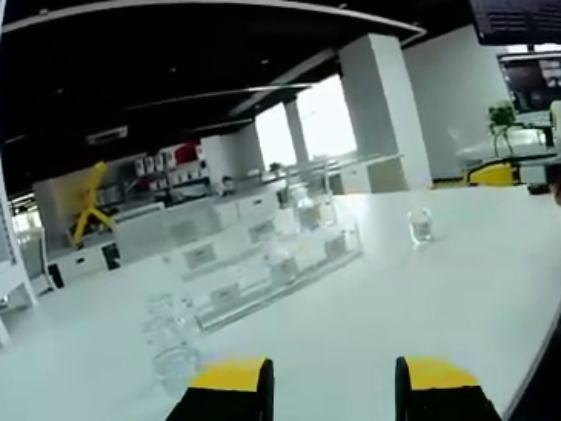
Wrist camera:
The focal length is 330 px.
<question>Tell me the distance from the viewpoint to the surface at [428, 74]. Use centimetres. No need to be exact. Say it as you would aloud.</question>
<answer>Four hundred eighty-six centimetres.</answer>
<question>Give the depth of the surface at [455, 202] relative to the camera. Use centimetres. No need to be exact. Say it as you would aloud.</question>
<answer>Seventy-nine centimetres.</answer>
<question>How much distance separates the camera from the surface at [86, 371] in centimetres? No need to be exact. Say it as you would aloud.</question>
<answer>Thirty-eight centimetres.</answer>
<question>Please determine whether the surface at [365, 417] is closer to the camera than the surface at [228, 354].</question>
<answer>Yes.</answer>
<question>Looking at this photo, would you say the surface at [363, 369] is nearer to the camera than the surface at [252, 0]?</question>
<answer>Yes.</answer>
